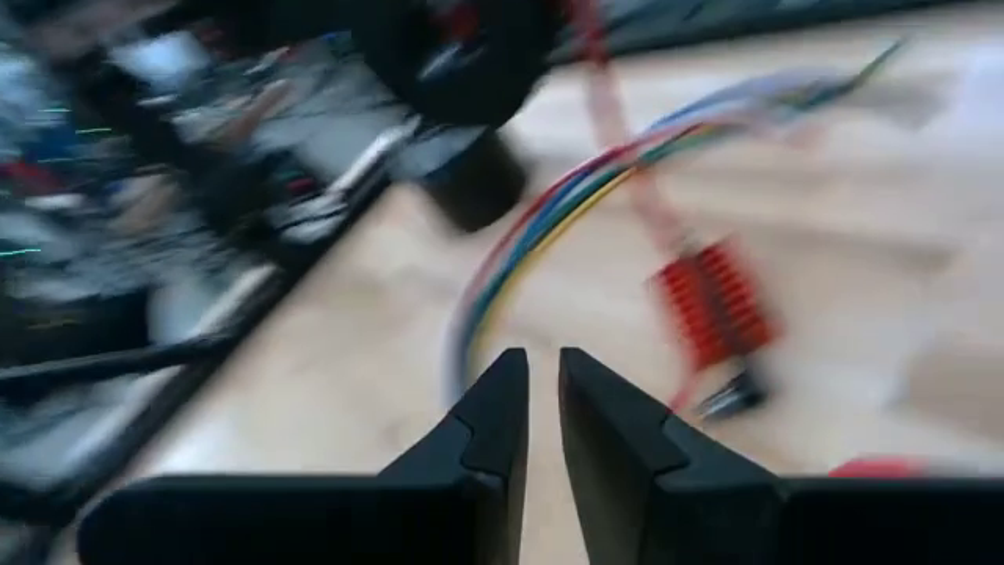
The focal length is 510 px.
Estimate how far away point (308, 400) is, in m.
0.444
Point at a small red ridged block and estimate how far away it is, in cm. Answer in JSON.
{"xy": [678, 283], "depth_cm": 28.0}
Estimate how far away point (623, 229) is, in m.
0.360
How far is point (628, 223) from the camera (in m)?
0.361
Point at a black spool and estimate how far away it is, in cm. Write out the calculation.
Position in the image: (476, 187)
Opposite edges: (442, 213), (515, 156)
Span in pixels = √((515 − 442)² + (213 − 156)²) = 93 px
Physical span ≈ 8.2 cm
Depth = focal length × physical span / span in pixels = 510 × 8.2 / 93 = 45.0 cm
